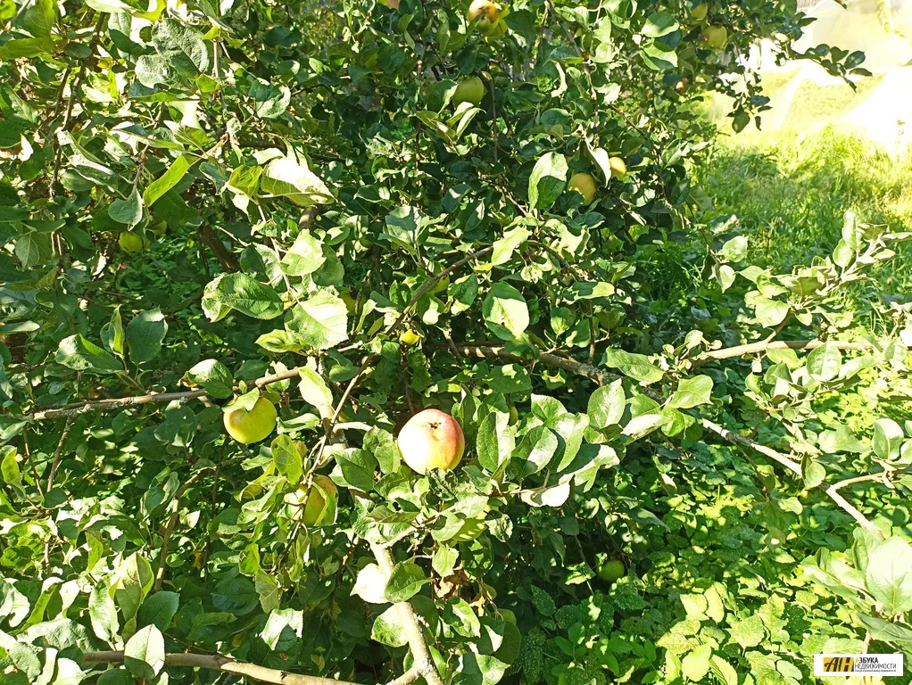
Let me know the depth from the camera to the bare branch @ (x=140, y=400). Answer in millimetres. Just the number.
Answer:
830
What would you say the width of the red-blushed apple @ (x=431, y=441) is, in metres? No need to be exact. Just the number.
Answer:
0.07
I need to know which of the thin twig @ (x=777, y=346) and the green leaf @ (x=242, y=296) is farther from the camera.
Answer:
thin twig
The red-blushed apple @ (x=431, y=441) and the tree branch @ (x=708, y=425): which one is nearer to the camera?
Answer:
red-blushed apple
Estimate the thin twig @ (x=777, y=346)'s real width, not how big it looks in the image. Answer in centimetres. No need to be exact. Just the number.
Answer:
1
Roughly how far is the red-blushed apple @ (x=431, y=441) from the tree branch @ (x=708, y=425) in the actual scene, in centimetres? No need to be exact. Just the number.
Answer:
37
